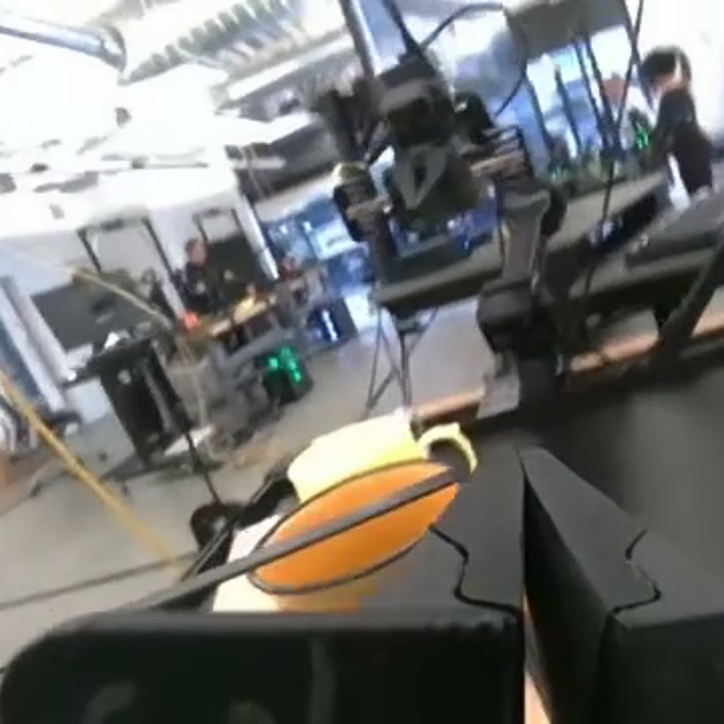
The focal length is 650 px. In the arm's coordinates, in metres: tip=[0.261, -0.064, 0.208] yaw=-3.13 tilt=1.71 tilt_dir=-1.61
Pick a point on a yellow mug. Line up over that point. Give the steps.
Yellow mug: at (371, 443)
Going straight down, the gripper lands: below the image
Offset right in the image ~ -0.098 m
Offset up in the image ~ 0.315 m
Image right, in the arm's axes = (cos(yaw), sin(yaw)) = (cos(-3.13), sin(-3.13)) = (-1.000, -0.012)
Image up, in the arm's axes = (-sin(yaw), cos(yaw)) = (0.012, -1.000)
Move = offset right * image right + offset up * image up = -0.098 * (-1.000, -0.012) + 0.315 * (0.012, -1.000) = (0.102, -0.314) m
Target = tip + move = (0.261, -0.064) + (0.102, -0.314) = (0.363, -0.378) m
Length of the move = sqrt(0.102**2 + (-0.314)**2) = 0.330 m
Lined up before moving (within 0.02 m)? 0.330 >= 0.02, so no
